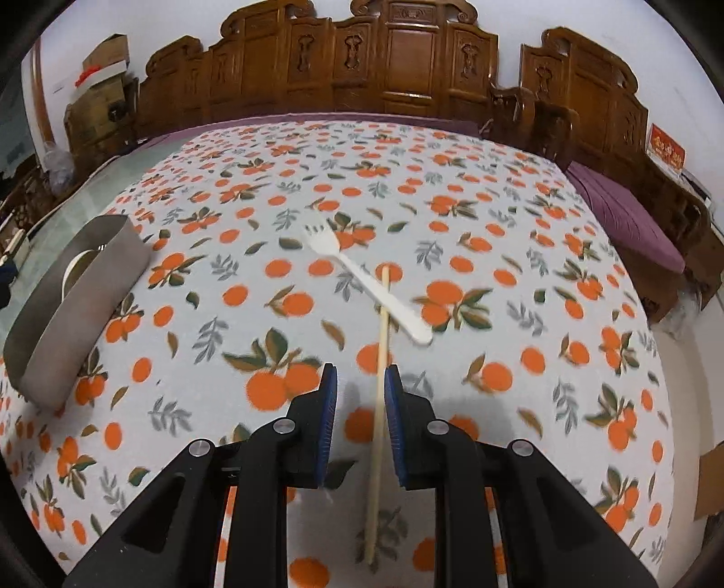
Input: Which has the larger distance to the camera, point (289, 339) or point (178, 107)?
Output: Point (178, 107)
Input: Does point (135, 254) lie farther from the camera than point (425, 478)? (Y/N)
Output: Y
Input: What's the camera-distance offset of point (285, 218) beyond point (373, 321)? Round it. Don't use digits.
Output: Eight centimetres
Input: the depth at point (407, 443)? Round it. Don't use digits.
Output: Seven centimetres
Input: If you stretched a string from point (285, 218) straight to point (289, 339), how long would it be? Round it. Don't use digits.
Output: Fourteen centimetres
Input: What's the distance between point (178, 107) and point (135, 254)? Round it. Don't use digits.
Output: One hundred sixty-five centimetres
